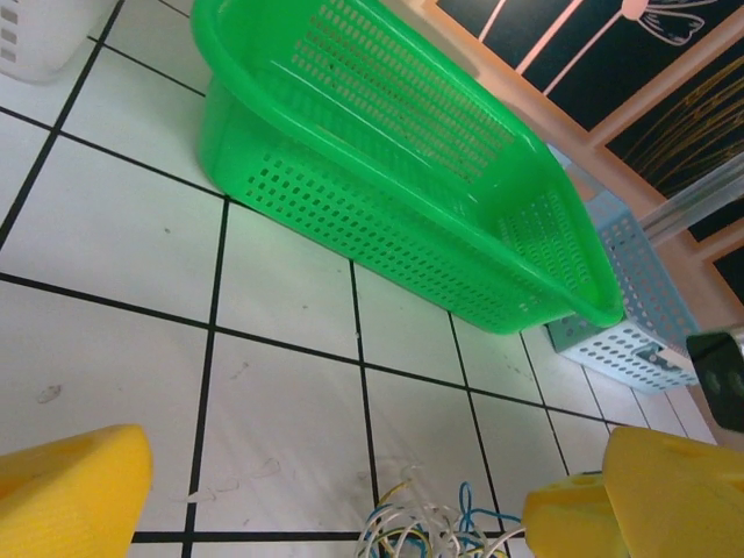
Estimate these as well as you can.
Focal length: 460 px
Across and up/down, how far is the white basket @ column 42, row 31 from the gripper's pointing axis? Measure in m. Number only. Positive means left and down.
(0.163, -0.083)
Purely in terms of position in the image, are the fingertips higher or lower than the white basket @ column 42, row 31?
lower
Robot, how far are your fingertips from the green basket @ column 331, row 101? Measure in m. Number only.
0.418
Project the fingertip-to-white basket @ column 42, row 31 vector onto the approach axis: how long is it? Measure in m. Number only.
0.185
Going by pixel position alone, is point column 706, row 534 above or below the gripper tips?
below
